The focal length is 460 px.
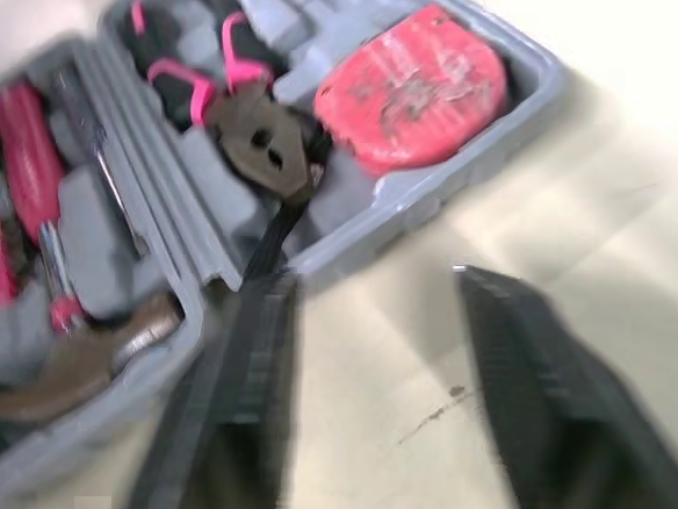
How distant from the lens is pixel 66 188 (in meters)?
0.18

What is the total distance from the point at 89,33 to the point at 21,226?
13.5 cm

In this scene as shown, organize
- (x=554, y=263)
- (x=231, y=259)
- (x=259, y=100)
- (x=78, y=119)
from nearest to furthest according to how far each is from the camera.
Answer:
(x=554, y=263) < (x=231, y=259) < (x=259, y=100) < (x=78, y=119)

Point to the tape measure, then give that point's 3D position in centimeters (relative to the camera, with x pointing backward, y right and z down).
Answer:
(410, 86), at (-14.4, 2.3, -5.3)

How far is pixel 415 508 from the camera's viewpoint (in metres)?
0.11

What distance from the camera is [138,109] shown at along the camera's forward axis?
18.7cm

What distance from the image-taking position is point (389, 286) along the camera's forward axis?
0.437 ft

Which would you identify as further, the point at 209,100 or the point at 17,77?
the point at 17,77

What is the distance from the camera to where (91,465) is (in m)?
0.14

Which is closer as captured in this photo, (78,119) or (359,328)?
(359,328)

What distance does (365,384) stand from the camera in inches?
4.94

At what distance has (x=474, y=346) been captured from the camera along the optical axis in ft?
0.29

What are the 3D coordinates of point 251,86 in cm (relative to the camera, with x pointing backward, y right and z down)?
(-17.0, -3.3, -6.3)

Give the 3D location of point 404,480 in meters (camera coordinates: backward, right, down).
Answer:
(-0.113, 0.017, 0.057)

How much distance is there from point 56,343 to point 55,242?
4.3 centimetres

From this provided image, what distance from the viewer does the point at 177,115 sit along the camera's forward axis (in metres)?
0.18

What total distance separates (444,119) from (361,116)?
27 millimetres

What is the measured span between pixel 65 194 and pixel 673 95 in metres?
0.21
